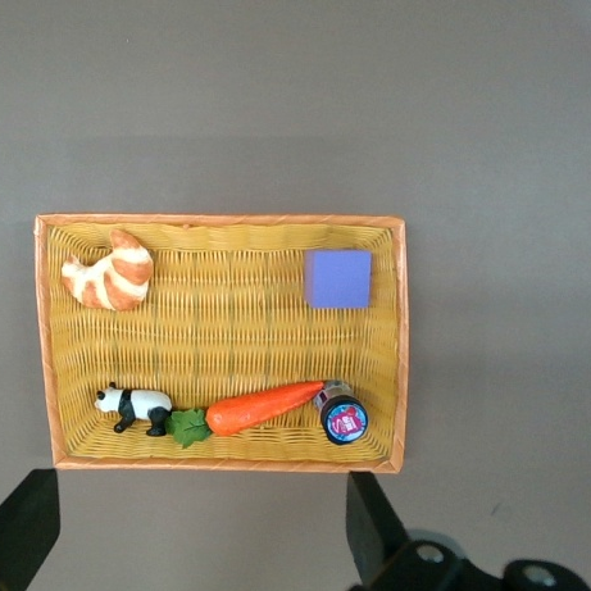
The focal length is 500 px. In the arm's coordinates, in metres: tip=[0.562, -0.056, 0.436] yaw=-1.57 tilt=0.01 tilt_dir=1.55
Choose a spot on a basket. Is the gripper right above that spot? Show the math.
Basket: at (224, 326)
Where the gripper would land: (230, 333)
Gap right in the image ≈ -0.006 m
Gap up in the image ≈ 0.009 m
Image right, in the arm's axes = (cos(yaw), sin(yaw)) = (cos(-1.57), sin(-1.57)) = (0.001, -1.000)
Image up, in the arm's axes = (-sin(yaw), cos(yaw)) = (1.000, 0.001)
Move = gap right * image right + gap up * image up = -0.006 * (0.001, -1.000) + 0.009 * (1.000, 0.001) = (0.009, 0.006) m
New position = tip + move = (0.562, -0.056) + (0.009, 0.006) = (0.571, -0.050) m
Length of the move = sqrt(0.009^2 + 0.006^2) = 0.011 m
Lined up (within 0.02 m)? 0.011 < 0.02, so yes
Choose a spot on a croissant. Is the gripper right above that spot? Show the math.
Croissant: at (114, 282)
Where the gripper would land: (230, 333)
Gap right in the image ≈ -0.124 m
Gap up in the image ≈ 0.064 m
Image right, in the arm's axes = (cos(yaw), sin(yaw)) = (cos(-1.57), sin(-1.57)) = (0.001, -1.000)
Image up, in the arm's axes = (-sin(yaw), cos(yaw)) = (1.000, 0.001)
Move = gap right * image right + gap up * image up = -0.124 * (0.001, -1.000) + 0.064 * (1.000, 0.001) = (0.064, 0.124) m
New position = tip + move = (0.562, -0.056) + (0.064, 0.124) = (0.626, 0.068) m
Length of the move = sqrt(0.064^2 + 0.124^2) = 0.140 m
Lined up (within 0.02 m)? 0.140 >= 0.02, so no
